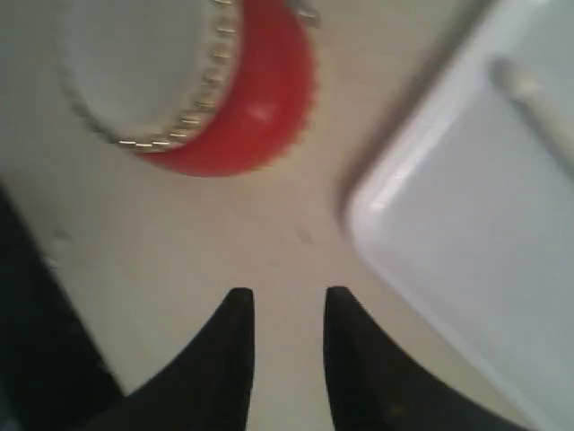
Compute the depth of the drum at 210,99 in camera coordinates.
The depth is 21.3cm.
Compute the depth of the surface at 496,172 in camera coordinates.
The depth is 24.0cm.
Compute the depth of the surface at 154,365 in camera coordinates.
The depth is 35.4cm.
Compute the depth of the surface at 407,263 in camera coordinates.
The depth is 26.0cm.
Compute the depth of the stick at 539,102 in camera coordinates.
The depth is 23.2cm.
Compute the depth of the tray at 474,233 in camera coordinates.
The depth is 24.4cm.
